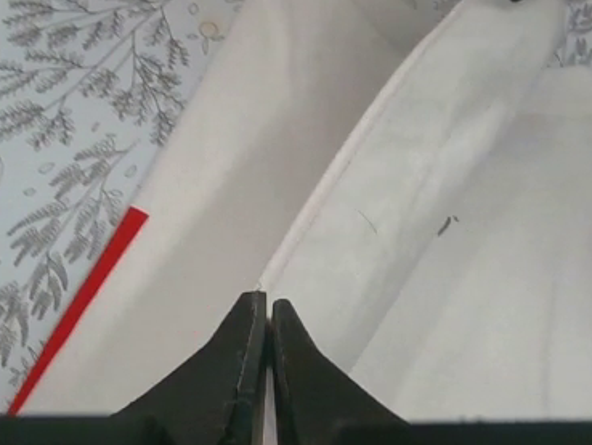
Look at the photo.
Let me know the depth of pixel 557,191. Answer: 0.333 m
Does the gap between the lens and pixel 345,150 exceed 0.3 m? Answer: no
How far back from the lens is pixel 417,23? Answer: 0.348 m
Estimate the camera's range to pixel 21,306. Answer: 0.254 m
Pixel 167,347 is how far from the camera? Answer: 0.262 m
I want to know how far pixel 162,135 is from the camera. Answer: 0.293 m
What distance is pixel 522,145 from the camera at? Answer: 0.337 m
